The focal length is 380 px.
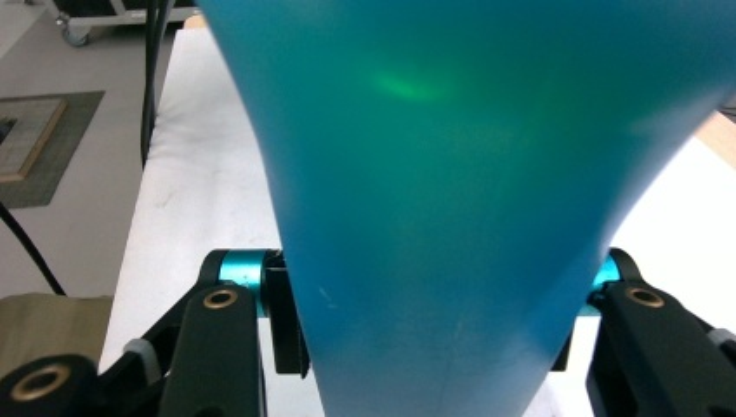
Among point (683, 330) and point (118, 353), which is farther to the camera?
point (118, 353)

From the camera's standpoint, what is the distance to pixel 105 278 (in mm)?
977

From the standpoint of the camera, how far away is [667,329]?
0.062 m

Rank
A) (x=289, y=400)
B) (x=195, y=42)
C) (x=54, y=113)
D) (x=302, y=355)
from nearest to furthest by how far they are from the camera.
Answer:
(x=302, y=355)
(x=289, y=400)
(x=195, y=42)
(x=54, y=113)

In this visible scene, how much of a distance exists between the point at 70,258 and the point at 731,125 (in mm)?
1368

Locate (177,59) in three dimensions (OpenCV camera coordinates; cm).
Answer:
(-21.5, -17.1, 42.8)

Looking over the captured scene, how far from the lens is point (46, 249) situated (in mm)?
1037

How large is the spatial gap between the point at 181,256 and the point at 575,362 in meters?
0.257

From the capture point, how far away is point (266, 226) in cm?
27.7

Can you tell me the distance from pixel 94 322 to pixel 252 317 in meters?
0.365

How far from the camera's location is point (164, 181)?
30.5 cm

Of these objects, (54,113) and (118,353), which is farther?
(54,113)

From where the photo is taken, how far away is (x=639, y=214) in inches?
11.39

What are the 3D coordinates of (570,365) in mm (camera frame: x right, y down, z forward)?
(116, 89, 213)

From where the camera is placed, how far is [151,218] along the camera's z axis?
28.1cm

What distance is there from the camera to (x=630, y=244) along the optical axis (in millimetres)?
270

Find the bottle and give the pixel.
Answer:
(469, 174)

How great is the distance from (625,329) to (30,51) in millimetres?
2435
